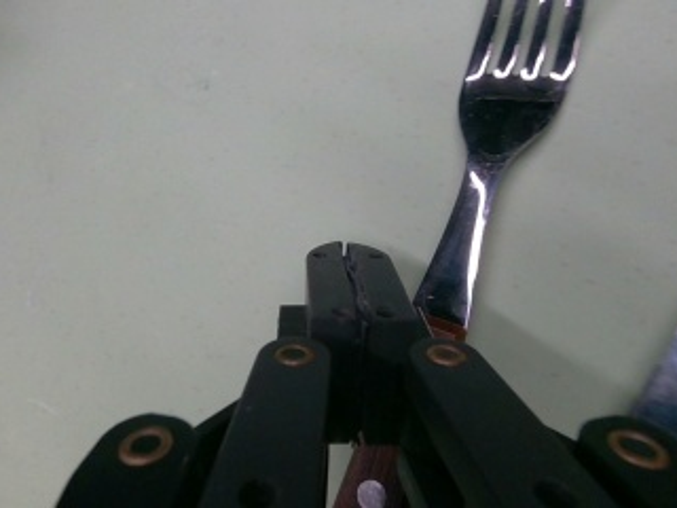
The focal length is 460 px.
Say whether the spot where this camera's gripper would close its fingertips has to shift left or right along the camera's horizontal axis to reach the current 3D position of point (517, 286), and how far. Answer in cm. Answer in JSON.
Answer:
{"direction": "right", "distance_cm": 3.8}

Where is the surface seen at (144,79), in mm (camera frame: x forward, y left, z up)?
(171, 74, 67)

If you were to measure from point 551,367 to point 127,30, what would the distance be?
197 mm

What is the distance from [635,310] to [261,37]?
13.6 centimetres

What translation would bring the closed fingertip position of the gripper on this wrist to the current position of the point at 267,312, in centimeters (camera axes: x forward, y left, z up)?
(1.0, 2.0, -0.9)

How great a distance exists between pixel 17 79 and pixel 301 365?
8.57 inches

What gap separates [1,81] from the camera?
205 mm

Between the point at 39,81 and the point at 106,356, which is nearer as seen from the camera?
the point at 106,356

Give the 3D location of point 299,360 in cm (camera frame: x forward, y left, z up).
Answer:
(6.8, 0.6, -1.6)

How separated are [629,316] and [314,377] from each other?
2.70 inches

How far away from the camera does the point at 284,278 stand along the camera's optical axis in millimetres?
124

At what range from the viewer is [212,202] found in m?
0.14

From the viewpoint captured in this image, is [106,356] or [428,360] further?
[106,356]

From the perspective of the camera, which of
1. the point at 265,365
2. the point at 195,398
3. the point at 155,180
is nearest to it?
the point at 265,365

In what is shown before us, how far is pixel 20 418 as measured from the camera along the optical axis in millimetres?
139

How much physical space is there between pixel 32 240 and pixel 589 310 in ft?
0.58

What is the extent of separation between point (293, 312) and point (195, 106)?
101 mm

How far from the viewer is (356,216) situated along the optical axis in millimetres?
123

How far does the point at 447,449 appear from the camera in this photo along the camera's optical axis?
0.06m

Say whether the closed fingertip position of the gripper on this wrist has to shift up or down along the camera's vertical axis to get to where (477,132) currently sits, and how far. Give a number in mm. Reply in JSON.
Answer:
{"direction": "up", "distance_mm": 37}

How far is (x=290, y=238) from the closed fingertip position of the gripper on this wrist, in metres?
0.02

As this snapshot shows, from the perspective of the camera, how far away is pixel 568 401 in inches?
3.71

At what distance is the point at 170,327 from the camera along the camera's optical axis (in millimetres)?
132

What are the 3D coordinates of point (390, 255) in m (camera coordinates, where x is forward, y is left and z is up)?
(0.116, -0.013, 0.000)

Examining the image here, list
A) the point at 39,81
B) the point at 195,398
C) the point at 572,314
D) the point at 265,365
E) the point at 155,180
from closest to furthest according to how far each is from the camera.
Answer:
the point at 265,365
the point at 572,314
the point at 195,398
the point at 155,180
the point at 39,81

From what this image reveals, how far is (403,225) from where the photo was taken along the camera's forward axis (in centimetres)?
11.7

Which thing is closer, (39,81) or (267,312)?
(267,312)
